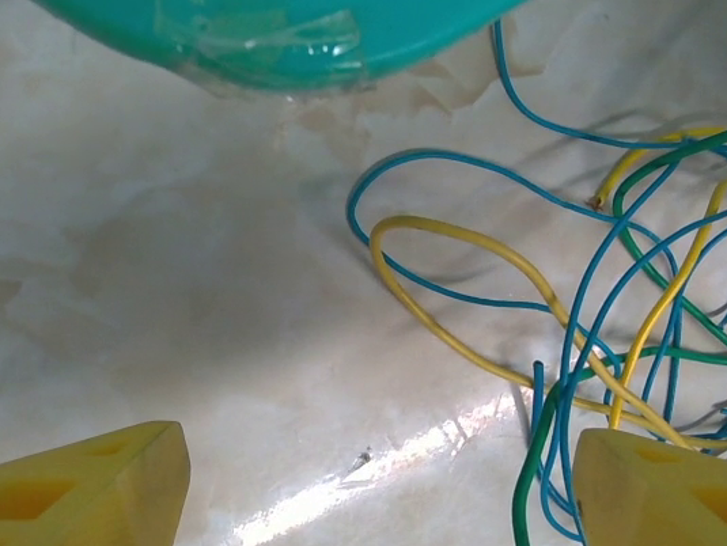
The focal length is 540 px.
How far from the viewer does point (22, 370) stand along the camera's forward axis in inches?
5.54

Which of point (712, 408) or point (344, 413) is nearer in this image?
point (344, 413)

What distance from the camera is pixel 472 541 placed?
0.171 m

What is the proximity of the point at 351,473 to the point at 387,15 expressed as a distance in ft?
0.459

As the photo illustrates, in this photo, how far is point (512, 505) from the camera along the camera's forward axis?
15.9 centimetres

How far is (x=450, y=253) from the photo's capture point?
0.164m

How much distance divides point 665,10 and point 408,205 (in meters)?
0.115

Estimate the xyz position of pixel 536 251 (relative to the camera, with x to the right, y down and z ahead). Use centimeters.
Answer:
(5.6, -0.7, 17.1)

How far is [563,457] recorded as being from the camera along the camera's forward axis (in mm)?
169

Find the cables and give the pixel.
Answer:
(659,294)

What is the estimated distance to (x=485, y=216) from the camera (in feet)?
0.545

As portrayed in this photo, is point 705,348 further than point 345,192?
Yes

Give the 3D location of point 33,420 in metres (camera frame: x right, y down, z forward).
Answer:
(-0.086, 0.039, 0.142)

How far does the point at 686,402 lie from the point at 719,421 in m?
0.017

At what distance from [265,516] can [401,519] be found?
0.136ft

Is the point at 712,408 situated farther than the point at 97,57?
Yes

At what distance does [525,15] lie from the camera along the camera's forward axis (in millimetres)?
165

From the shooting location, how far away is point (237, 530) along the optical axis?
0.155 metres
